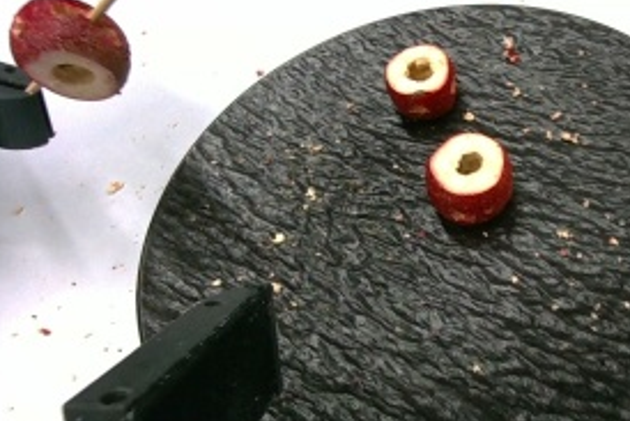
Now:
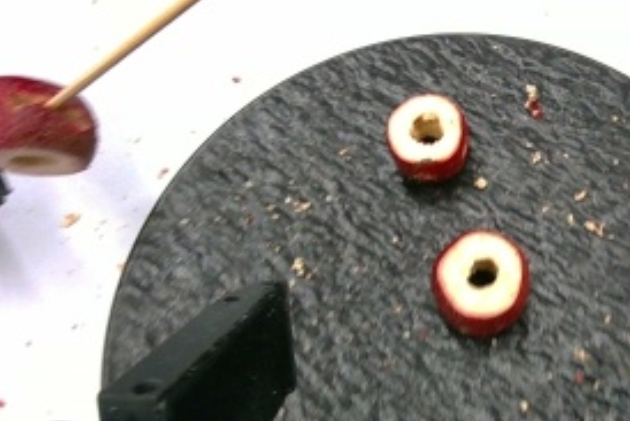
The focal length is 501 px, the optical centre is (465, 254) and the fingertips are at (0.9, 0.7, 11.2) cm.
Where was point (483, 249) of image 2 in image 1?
[469, 145]
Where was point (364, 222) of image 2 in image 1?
[369, 154]
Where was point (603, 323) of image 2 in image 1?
[582, 208]
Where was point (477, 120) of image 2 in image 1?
[463, 71]
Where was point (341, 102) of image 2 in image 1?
[348, 68]
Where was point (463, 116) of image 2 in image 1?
[450, 60]
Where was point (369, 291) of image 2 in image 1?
[373, 206]
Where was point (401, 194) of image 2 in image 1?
[401, 133]
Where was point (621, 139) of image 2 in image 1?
[589, 68]
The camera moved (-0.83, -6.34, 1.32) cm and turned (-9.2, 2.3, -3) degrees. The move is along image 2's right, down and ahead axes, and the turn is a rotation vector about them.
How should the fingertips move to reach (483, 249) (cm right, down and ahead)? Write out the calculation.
Match in image 1: (469, 145)
Lens distortion: small
Without the rotation = (469, 145) rotated by (9.2, -2.3, 3) degrees = (457, 57)
Shift in y = 57 - 249 = -192 px
Pixels from centre = 57 - 254 = -197 px
Depth = (focal length * move down - pixels from centre * move ahead) / shift = (501 * (-6.34) - (-197) * 1.32) / (-192) = (-3176.34 - (-260.04)) / (-192) = -2916.3 / (-192) = 15.2 cm
Right of the camera = (x - centre x) * depth / focal length = (483 - 465) * 15.2 / 501 = 0.5 cm
Down from the camera = (y - centre y) * depth / focal length = (249 - 254) * 15.2 / 501 = -0.2 cm
From the fingertips = (right, down, depth) - fingertips = (0.5, -0.2, 15.2) - (0.9, 0.7, 11.2) = (-0.4, -0.9, 4.0) cm
Between the fingers? no
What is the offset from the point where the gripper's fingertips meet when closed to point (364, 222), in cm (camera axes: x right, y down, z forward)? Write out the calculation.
Match in image 1: (369, 154)
Lens distortion: small
Without the rotation = (369, 154) rotated by (9.2, -2.3, 3) degrees = (351, 60)
Shift in y = 60 - 222 = -162 px
Pixels from centre = 60 - 254 = -194 px
Depth = (focal length * move down - pixels from centre * move ahead) / shift = (501 * (-6.34) - (-194) * 1.32) / (-162) = (-3176.34 - (-256.08)) / (-162) = -2920.26 / (-162) = 18.0 cm
Right of the camera = (x - centre x) * depth / focal length = (364 - 465) * 18.0 / 501 = -3.6 cm
Down from the camera = (y - centre y) * depth / focal length = (222 - 254) * 18.0 / 501 = -1.1 cm
From the fingertips = (right, down, depth) - fingertips = (-3.6, -1.1, 18.0) - (0.9, 0.7, 11.2) = (-4.5, -1.8, 6.8) cm
Between the fingers? no
